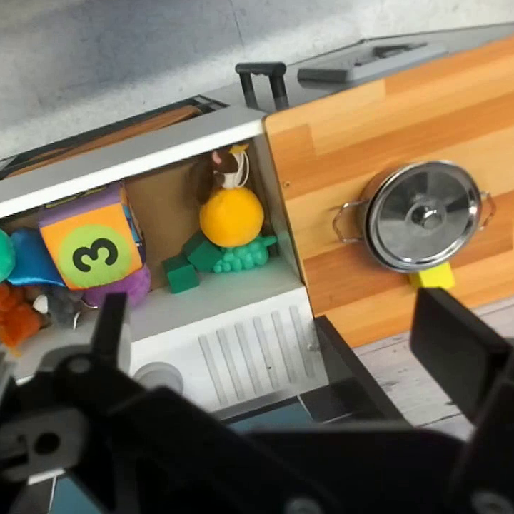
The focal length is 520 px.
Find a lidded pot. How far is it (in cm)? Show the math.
Pixel: (424, 216)
Opposite edges: (371, 254), (465, 170)
Span in the image = sqrt((465 - 371)^2 + (254 - 170)^2) = 126 px
True span ≈ 9.7 cm
Depth = focal length * true span / span in the image = 520 * 9.7 / 126 = 40.0 cm
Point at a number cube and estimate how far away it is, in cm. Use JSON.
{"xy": [92, 246], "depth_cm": 46.3}
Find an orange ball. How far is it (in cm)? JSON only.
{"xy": [231, 218], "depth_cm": 48.7}
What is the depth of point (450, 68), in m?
0.416
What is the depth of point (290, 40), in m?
0.932
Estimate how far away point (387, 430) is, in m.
0.101
